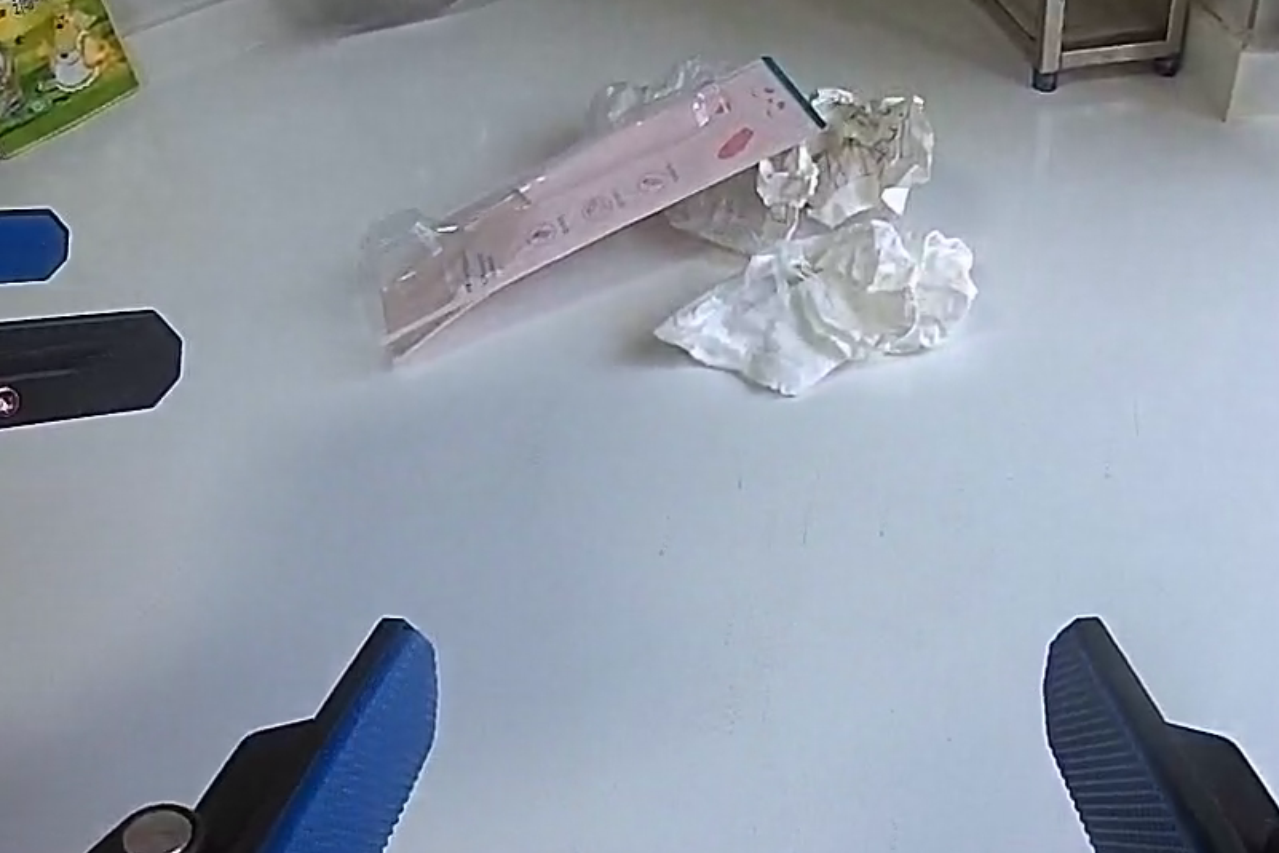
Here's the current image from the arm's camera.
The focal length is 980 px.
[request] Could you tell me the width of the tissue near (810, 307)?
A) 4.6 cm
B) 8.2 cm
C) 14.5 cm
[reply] A)
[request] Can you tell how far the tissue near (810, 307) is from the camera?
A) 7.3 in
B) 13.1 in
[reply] B)
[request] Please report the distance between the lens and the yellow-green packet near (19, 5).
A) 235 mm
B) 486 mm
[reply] B)
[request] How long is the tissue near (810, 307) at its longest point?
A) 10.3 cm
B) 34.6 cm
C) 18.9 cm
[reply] A)
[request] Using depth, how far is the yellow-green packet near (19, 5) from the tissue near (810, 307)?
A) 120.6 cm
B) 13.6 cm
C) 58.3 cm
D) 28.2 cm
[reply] C)
